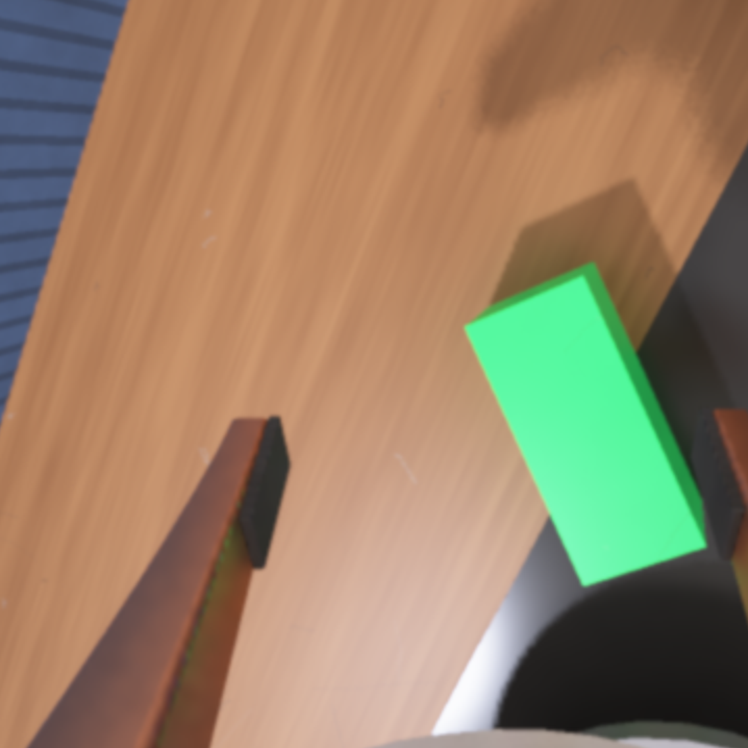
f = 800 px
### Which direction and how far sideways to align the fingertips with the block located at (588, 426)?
0.9 in right

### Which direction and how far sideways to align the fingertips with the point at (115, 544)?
4.7 in left

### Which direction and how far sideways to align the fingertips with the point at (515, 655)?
0.3 in right

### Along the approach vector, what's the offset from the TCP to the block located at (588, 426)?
about 1.2 in

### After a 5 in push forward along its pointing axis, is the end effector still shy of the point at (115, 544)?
nope

